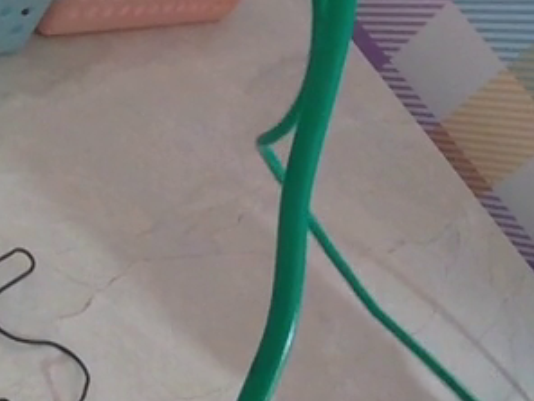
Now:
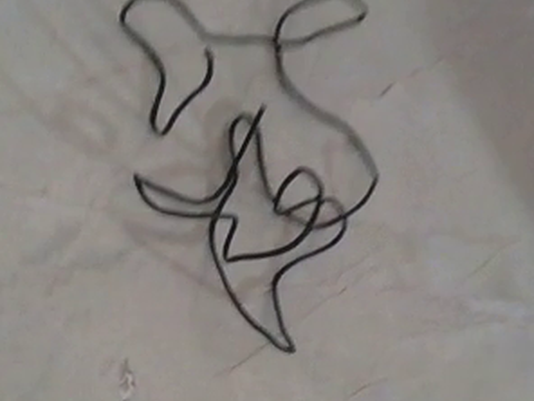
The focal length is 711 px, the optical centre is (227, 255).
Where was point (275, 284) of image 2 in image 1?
out of view
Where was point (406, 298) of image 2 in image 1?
out of view
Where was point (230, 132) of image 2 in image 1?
out of view
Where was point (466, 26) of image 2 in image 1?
[149, 232]
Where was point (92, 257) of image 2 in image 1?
out of view
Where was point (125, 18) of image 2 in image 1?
out of view
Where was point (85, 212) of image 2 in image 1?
out of view
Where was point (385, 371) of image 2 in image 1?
out of view
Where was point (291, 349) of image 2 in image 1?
out of view
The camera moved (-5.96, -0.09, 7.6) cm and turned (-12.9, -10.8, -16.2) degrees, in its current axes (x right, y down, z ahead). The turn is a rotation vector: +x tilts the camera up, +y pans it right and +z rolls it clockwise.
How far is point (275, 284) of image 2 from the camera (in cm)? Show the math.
Match in image 1: out of view, so can't triangulate
Estimated depth ≈ 23.7 cm
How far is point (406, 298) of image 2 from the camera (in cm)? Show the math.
Match in image 1: out of view, so can't triangulate
Estimated depth ≈ 26.8 cm
